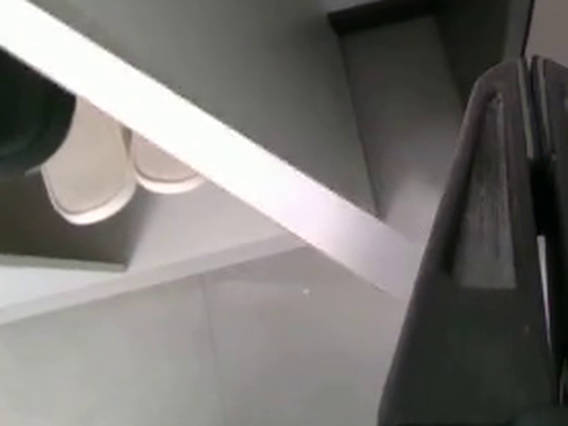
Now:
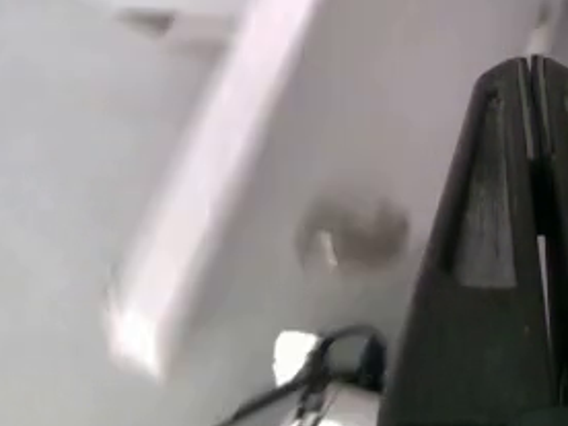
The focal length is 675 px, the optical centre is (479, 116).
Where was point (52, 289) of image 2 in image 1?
out of view
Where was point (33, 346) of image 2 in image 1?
out of view
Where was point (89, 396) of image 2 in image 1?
out of view
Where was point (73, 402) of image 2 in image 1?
out of view
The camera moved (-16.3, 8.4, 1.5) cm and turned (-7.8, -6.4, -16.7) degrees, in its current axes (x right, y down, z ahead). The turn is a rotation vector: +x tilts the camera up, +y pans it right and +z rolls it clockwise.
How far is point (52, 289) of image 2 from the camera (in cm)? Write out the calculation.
In image 1: out of view, so can't triangulate
Depth ≈ 107.3 cm
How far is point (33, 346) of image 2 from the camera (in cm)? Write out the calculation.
In image 1: out of view, so can't triangulate
Depth ≈ 106.8 cm
